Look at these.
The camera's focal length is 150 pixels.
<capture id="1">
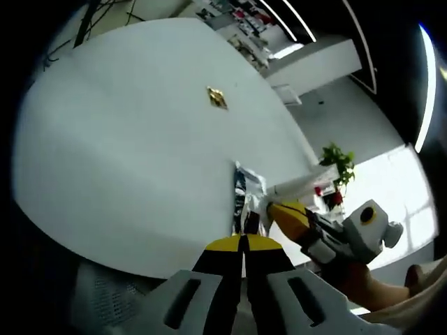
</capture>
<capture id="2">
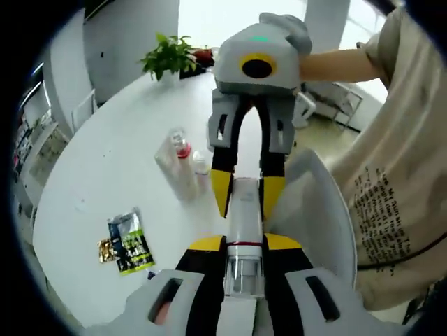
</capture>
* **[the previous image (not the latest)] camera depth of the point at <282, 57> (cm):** 212.0
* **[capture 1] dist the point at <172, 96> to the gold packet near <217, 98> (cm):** 14.8
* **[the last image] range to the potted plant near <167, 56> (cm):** 59.3
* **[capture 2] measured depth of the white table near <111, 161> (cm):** 39.1
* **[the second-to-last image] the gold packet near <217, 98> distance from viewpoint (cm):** 35.4
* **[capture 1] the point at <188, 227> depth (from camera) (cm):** 18.5
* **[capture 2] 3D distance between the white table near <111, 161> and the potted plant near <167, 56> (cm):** 67.2
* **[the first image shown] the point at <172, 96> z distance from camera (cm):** 23.5
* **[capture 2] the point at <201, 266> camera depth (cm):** 6.8
